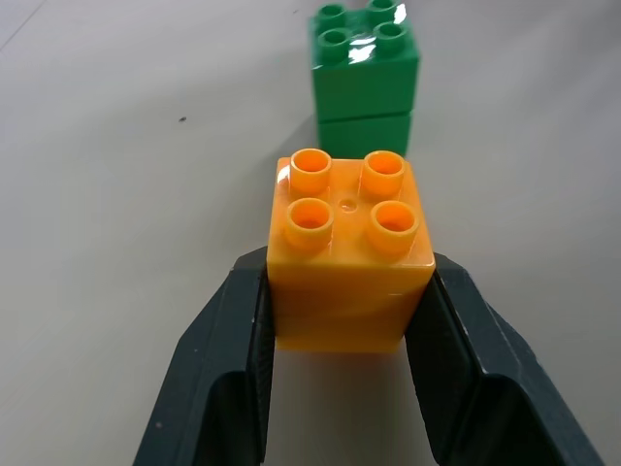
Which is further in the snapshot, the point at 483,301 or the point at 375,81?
the point at 375,81

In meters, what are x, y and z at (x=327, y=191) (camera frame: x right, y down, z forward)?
(0.004, -0.010, 0.086)

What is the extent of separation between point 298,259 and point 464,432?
4.1 cm

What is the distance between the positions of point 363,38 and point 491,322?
9.7 centimetres

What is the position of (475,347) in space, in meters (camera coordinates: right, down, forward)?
(0.027, 0.018, 0.061)

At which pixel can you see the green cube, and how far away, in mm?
(365,74), 115 mm

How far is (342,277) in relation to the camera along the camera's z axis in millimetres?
74

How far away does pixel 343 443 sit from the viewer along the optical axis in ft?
0.248

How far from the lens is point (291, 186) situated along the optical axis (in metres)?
0.086

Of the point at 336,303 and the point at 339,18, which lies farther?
the point at 339,18

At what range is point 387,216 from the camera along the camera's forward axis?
77mm

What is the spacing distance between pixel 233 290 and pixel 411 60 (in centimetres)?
8.6

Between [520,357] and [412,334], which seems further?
[412,334]

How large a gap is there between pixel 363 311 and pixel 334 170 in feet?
0.114

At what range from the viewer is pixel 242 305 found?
0.068m

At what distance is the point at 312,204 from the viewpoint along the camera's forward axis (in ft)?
0.249

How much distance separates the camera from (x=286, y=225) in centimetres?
7.4

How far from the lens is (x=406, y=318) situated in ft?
0.271
